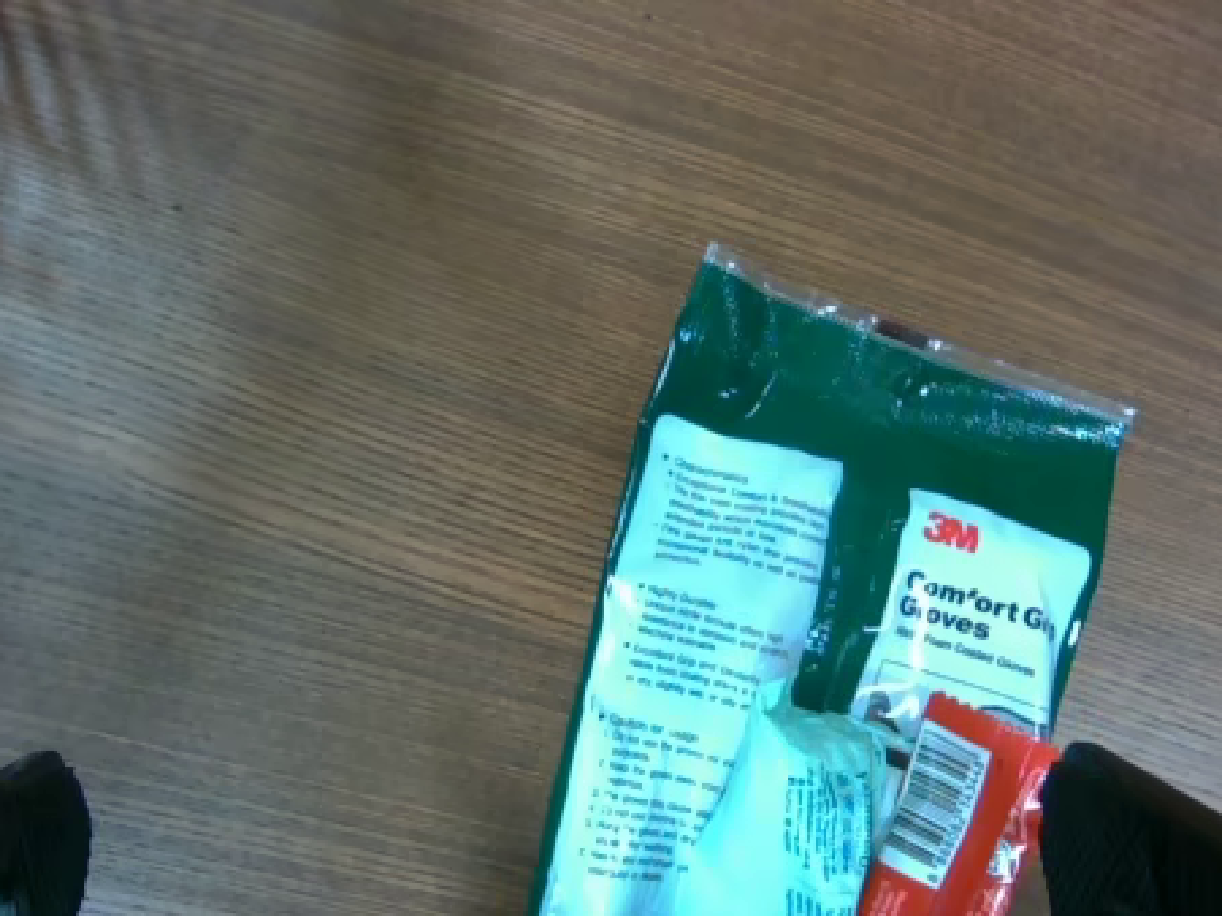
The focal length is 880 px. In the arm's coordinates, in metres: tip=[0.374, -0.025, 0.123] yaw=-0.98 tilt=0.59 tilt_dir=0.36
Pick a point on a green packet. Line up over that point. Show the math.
Green packet: at (862, 532)
Where the gripper would land: (504, 680)
Error right in the image ≈ 0.091 m
Error up in the image ≈ 0.039 m
Image right, in the arm's axes = (cos(yaw), sin(yaw)) = (cos(-0.98), sin(-0.98)) = (0.557, -0.830)
Image up, in the arm's axes = (-sin(yaw), cos(yaw)) = (0.830, 0.557)
Move = error right × image right + error up × image up = 0.091 × (0.557, -0.830) + 0.039 × (0.830, 0.557) = (0.083, -0.054) m
Target = tip + move = (0.374, -0.025) + (0.083, -0.054) = (0.457, -0.079) m
Distance to move = √(0.083² + (-0.054)²) = 0.099 m
Lined up to begin with (within 0.02 m)? 0.099 ≥ 0.02, so no
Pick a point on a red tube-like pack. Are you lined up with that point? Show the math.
Red tube-like pack: at (965, 830)
Where the gripper would land: (504, 680)
Error right in the image ≈ 0.095 m
Error up in the image ≈ -0.027 m
Image right, in the arm's axes = (cos(yaw), sin(yaw)) = (cos(-0.98), sin(-0.98)) = (0.557, -0.830)
Image up, in the arm's axes = (-sin(yaw), cos(yaw)) = (0.830, 0.557)
Move = error right × image right + error up × image up = 0.095 × (0.557, -0.830) + (-0.027) × (0.830, 0.557) = (0.031, -0.094) m
Target = tip + move = (0.374, -0.025) + (0.031, -0.094) = (0.405, -0.119) m
Distance to move = √(0.031² + (-0.094)²) = 0.099 m
Lined up (within 0.02 m)? 0.099 ≥ 0.02, so no
